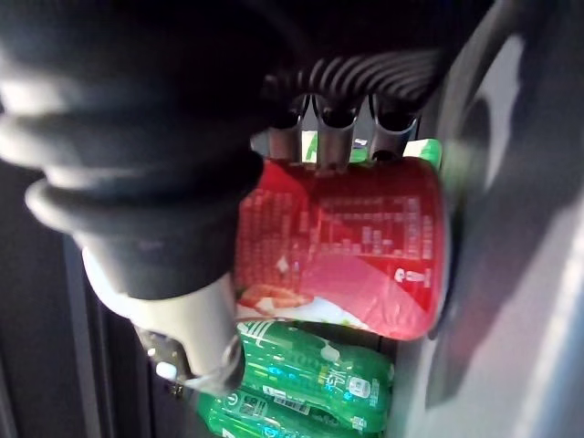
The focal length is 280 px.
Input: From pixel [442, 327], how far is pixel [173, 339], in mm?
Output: 87 mm or so.
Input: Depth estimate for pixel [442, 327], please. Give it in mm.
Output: It's about 96 mm away.
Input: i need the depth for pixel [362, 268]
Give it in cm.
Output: It's 8.7 cm away.
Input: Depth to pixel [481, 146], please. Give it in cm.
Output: Maybe 8.0 cm.
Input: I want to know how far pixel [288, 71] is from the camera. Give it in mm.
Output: It's about 61 mm away.
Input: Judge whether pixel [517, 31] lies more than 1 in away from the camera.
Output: Yes
